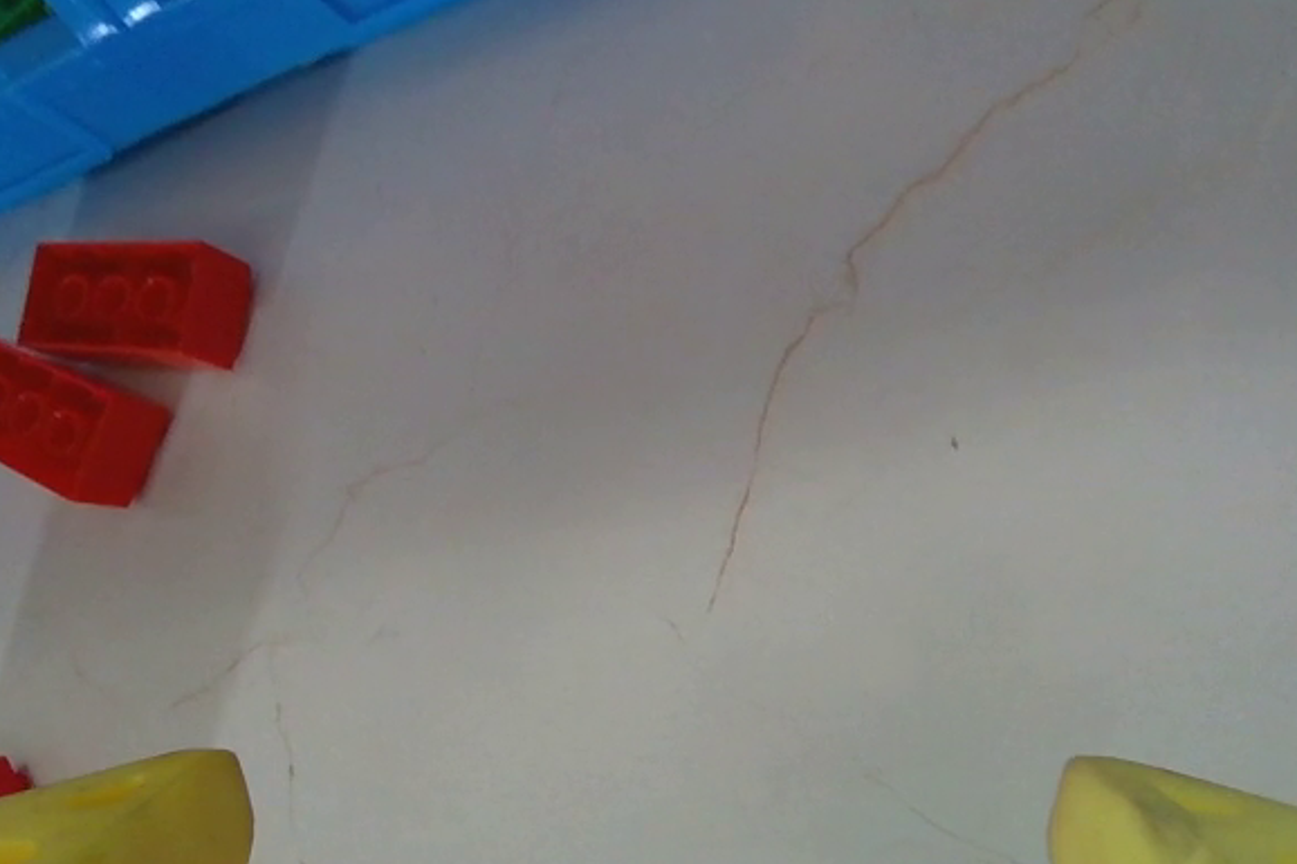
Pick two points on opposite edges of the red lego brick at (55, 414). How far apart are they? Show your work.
True size ≈ 3.3 cm
Endpoints: (31, 476), (73, 370)
Apparent size = √((73 − 31)² + (476 − 370)²) = 114 px
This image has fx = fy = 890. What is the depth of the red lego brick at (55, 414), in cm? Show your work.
Depth = focal length × true size / apparent size = 890 × 3.3 / 114 = 25.8 cm
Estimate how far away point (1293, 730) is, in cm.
16.4
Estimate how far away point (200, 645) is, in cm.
24.7
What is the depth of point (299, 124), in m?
0.262
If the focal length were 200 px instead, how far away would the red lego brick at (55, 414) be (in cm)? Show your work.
Depth = focal length × true size / apparent size = 200 × 3.3 / 114 = 5.8 cm
